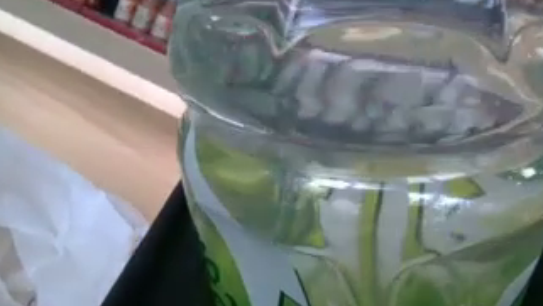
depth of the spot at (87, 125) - 67 centimeters.
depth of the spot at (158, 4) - 210 centimeters.
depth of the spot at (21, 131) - 70 centimeters.
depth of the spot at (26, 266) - 47 centimeters.
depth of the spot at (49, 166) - 50 centimeters.
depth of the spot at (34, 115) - 69 centimeters.
